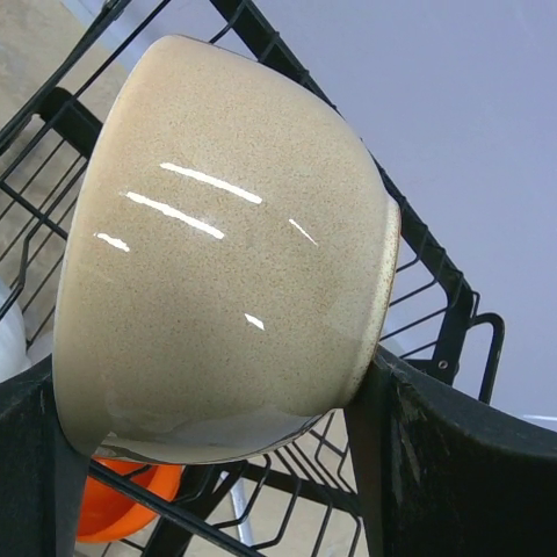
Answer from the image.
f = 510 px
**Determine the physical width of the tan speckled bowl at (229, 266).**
6.2 cm

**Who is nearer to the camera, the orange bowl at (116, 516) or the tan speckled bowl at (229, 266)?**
The tan speckled bowl

